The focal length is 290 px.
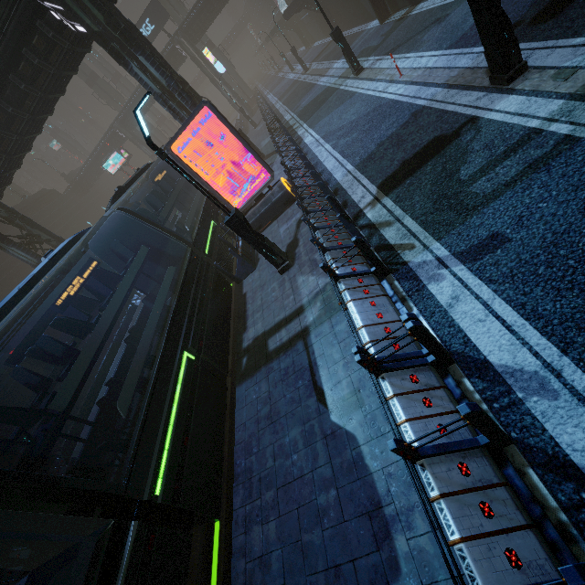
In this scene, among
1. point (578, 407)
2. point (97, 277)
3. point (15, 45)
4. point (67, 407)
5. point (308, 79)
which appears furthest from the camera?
point (308, 79)

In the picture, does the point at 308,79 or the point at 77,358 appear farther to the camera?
the point at 308,79

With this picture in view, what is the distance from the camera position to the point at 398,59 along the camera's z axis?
13.6 meters

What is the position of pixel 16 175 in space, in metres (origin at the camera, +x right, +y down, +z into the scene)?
(-71.67, -30.54, 76.06)

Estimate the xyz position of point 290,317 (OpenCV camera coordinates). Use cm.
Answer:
(-6, 69, 802)

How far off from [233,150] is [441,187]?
13.0m

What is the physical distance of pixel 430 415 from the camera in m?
3.74

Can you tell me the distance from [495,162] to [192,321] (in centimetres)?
835

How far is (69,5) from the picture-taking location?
12258mm

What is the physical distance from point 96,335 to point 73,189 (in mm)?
49239

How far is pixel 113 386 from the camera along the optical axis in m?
7.75

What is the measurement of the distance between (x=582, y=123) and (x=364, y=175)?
17.4 feet

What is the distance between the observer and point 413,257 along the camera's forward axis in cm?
619

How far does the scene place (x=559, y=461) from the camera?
3.15 meters

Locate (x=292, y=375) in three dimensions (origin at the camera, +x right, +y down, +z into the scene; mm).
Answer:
(10, 1890, 6684)

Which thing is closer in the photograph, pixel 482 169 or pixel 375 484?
pixel 375 484

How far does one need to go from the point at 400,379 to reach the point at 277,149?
48.2 feet

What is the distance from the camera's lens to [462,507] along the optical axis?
298cm

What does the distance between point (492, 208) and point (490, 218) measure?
0.23 m

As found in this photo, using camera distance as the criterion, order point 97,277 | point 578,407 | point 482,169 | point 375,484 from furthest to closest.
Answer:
1. point 97,277
2. point 482,169
3. point 375,484
4. point 578,407

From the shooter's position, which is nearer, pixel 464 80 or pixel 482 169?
pixel 482 169

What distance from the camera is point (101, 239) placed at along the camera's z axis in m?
10.1

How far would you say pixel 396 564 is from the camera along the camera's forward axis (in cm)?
359
